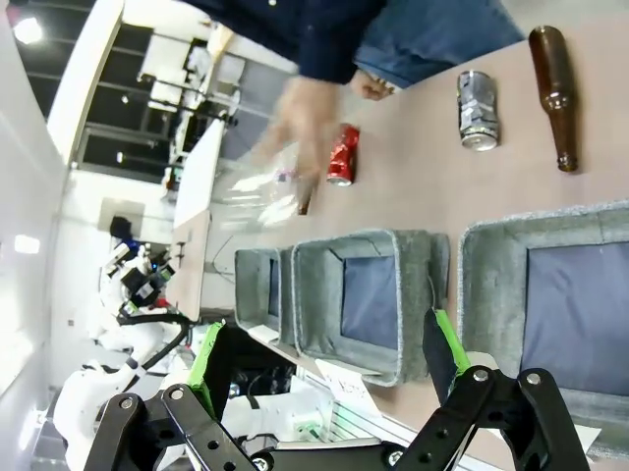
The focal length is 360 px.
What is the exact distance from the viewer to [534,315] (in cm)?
31.8

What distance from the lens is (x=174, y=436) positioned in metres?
0.097

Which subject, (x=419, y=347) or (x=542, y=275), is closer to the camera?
(x=542, y=275)

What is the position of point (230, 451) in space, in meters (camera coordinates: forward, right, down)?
(0.079, -0.019, 0.052)

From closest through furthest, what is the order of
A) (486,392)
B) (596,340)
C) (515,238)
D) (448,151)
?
(486,392) < (596,340) < (515,238) < (448,151)

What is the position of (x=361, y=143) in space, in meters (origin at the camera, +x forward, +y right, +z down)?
(0.692, 0.107, -0.205)

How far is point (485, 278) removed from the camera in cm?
34.2

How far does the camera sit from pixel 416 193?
0.533 m

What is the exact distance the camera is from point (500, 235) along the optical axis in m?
0.327

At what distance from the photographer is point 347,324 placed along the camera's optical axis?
62.2 cm

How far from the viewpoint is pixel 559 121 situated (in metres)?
0.285

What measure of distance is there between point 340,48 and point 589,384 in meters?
0.465

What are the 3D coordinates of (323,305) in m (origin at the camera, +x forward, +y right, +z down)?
(0.658, 0.030, 0.111)

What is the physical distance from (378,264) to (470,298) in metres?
0.242

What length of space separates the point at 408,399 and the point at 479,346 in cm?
17.5

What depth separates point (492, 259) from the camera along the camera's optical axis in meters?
0.341

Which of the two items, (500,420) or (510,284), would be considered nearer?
(500,420)

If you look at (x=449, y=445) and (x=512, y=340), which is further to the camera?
(x=512, y=340)

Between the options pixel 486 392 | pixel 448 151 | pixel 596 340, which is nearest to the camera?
pixel 486 392

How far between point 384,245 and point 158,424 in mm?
465

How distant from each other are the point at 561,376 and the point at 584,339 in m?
0.043

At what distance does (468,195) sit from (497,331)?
0.185m

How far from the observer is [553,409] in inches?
3.01
